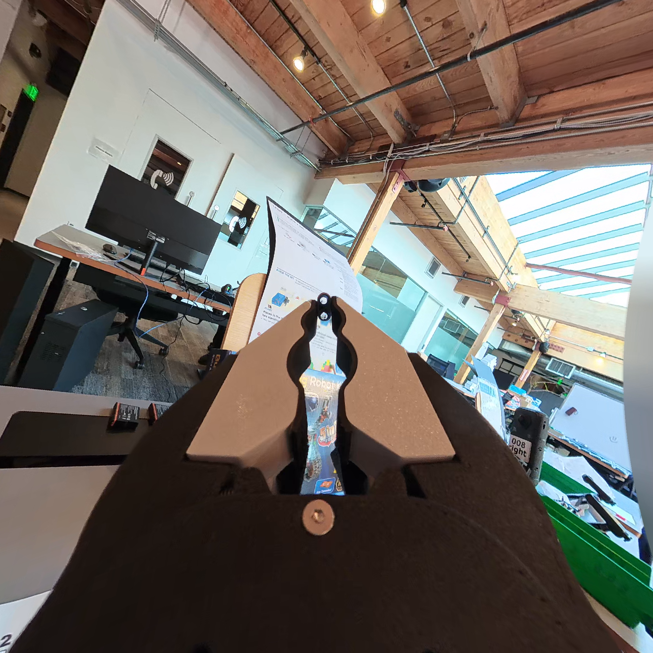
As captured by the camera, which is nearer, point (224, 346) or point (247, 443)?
point (247, 443)

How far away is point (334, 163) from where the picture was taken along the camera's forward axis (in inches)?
174.76

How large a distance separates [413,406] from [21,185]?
689.3 cm

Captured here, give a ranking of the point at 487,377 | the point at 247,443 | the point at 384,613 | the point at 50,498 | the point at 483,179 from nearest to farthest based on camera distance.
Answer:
the point at 384,613
the point at 247,443
the point at 50,498
the point at 487,377
the point at 483,179

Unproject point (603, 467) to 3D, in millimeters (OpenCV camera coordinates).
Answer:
(3096, 1574, 3066)

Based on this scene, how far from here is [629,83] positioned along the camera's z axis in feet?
6.358

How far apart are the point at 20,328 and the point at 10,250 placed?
0.334 m

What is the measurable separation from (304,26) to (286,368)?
4124 millimetres

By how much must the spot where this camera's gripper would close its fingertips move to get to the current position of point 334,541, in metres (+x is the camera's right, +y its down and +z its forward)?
(0.002, 0.051, -0.106)

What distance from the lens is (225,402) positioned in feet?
0.255

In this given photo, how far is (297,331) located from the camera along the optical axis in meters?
0.107

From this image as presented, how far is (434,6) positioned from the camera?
212.4 centimetres

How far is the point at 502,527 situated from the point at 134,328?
8.259ft

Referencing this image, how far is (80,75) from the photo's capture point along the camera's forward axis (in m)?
2.958

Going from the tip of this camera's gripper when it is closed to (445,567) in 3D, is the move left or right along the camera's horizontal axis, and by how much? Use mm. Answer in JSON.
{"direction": "right", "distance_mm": 20}

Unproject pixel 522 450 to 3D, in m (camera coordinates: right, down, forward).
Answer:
(0.299, 0.189, 0.417)

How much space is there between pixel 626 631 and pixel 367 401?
1.052 metres

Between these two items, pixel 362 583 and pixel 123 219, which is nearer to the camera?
pixel 362 583

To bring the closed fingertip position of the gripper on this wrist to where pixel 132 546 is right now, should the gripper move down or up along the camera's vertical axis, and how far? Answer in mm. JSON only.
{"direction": "down", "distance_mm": 52}

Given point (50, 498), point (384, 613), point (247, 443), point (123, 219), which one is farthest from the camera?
point (123, 219)

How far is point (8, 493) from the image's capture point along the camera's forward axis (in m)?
0.303

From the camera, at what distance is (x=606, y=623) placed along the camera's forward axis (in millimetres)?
594

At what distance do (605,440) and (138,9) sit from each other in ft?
21.966

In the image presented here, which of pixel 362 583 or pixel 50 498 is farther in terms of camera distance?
pixel 50 498

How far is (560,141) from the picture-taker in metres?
2.156

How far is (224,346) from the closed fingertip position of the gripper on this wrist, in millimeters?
355

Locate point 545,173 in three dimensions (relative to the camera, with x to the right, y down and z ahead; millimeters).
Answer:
(3414, -2385, 4273)
